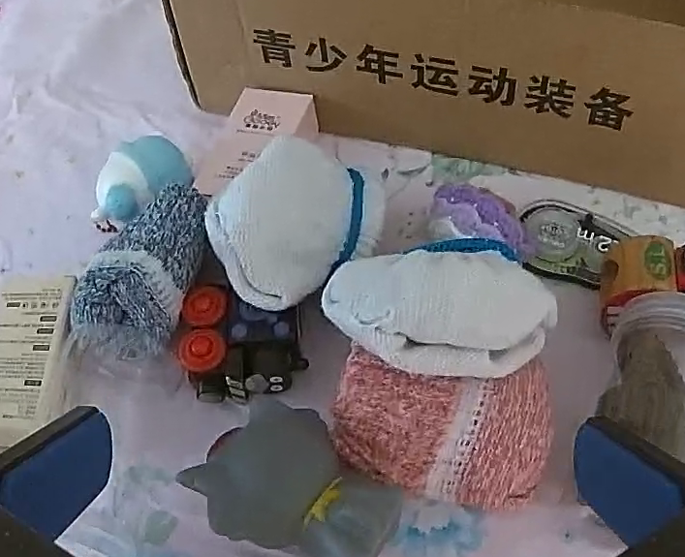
camera range to the spot at x=532, y=162: 35.3 cm
camera range to the pink sock roll near x=444, y=424: 25.3 cm
camera range to the grey plush near x=288, y=482: 24.0 cm
camera range to the spot at x=363, y=237: 30.4 cm
camera range to the spot at x=312, y=229: 28.9 cm
